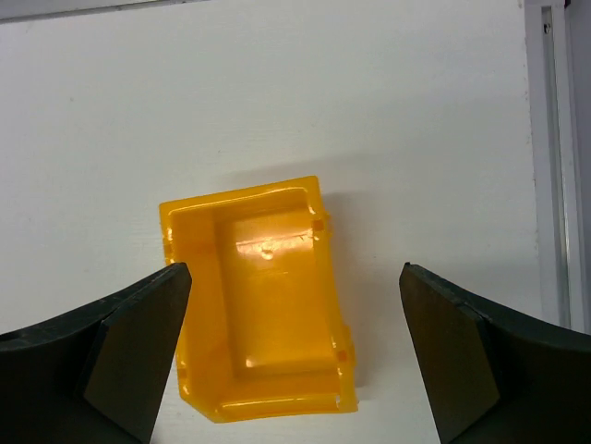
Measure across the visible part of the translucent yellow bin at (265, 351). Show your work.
Physical size: about 16.6 cm
Opposite edges: (247, 189), (271, 415)
Size in the image = sqrt((271 - 247)^2 + (415 - 189)^2) = 227 px
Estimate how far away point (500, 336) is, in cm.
7.4
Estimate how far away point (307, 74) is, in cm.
33.0
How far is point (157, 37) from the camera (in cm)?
36.0
